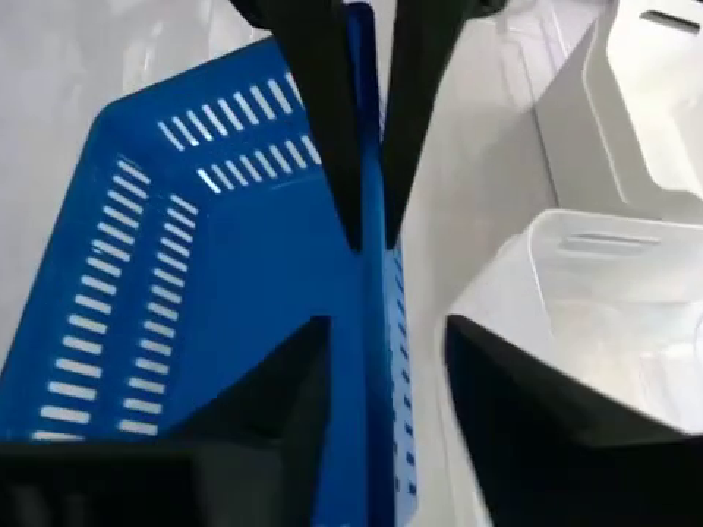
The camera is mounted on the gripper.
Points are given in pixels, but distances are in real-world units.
Euclidean the spot at x=497, y=444–the spot at x=0, y=297: 23.3 centimeters.
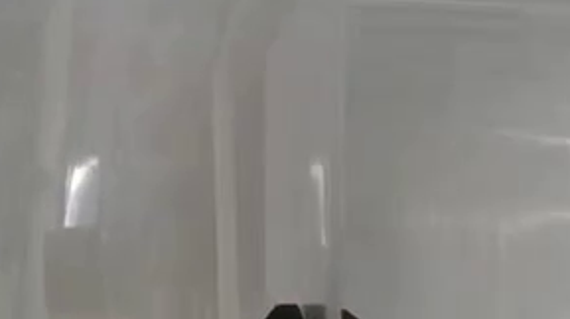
Euclidean the spot at x=178, y=150–the spot at x=182, y=247: 3.8 centimeters.
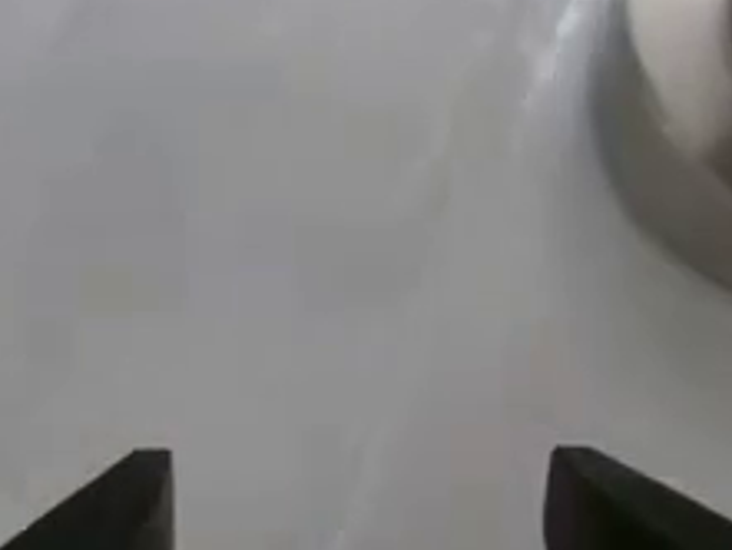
Euclidean the spot at x=637, y=150–the spot at x=236, y=21: 11.4 centimeters.
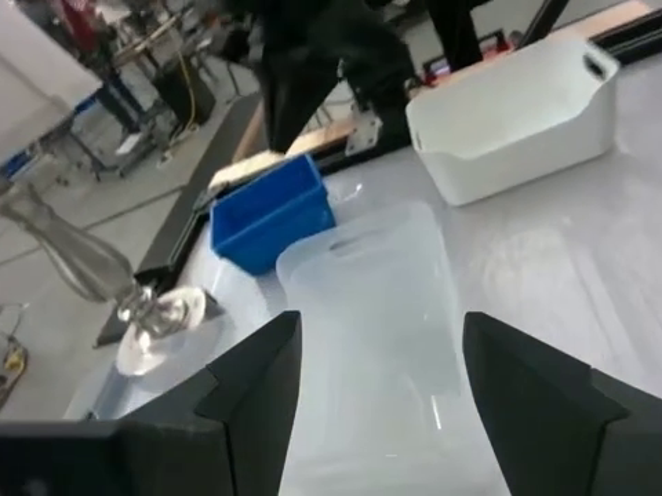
Euclidean the spot at x=226, y=248–the spot at x=588, y=352: 39.3 centimeters.
